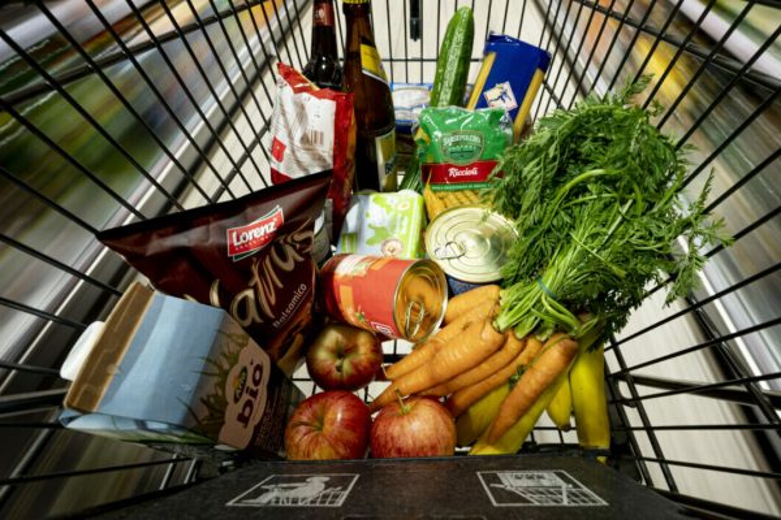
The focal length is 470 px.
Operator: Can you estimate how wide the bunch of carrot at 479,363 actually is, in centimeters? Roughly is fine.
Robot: About 15cm
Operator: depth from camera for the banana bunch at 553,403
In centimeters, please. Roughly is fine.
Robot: About 47cm
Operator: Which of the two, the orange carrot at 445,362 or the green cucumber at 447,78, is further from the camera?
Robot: The green cucumber
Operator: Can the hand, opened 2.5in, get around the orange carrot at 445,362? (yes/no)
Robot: Yes
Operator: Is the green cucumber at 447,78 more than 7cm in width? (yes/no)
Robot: No
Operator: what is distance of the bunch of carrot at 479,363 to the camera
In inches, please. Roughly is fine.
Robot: About 18in
